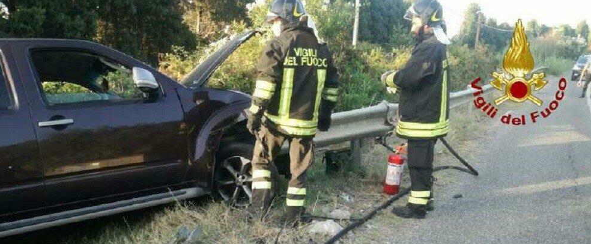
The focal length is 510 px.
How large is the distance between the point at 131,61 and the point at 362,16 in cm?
2943

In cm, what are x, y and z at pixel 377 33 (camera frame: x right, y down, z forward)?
(554, -599, 3424)

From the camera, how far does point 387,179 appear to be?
4.92 m

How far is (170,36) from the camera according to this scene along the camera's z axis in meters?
14.6

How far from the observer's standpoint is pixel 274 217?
159 inches

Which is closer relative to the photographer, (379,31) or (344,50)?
(344,50)

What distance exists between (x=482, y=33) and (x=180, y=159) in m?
49.2

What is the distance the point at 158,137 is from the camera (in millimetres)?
3876

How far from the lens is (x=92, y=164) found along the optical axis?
358 centimetres

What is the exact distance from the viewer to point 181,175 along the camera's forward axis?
4040 millimetres

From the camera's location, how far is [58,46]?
11.9 ft

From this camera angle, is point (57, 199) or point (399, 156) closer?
point (57, 199)

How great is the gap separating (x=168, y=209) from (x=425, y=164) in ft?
7.26

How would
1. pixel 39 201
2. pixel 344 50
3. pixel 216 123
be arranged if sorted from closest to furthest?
pixel 39 201 → pixel 216 123 → pixel 344 50

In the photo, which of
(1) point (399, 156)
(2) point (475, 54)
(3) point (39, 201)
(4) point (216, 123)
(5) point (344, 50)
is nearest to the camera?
(3) point (39, 201)

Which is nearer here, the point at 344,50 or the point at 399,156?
the point at 399,156

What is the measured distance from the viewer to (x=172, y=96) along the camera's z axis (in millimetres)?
4013

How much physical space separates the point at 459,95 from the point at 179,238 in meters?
6.70

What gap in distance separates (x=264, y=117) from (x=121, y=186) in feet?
3.86

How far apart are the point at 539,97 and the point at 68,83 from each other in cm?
1548

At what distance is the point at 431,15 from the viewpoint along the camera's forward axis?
169 inches

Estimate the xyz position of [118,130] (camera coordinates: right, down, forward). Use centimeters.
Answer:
(-128, 6, 366)

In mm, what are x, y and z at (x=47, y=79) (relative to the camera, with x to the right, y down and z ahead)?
(-2083, -355, 4252)
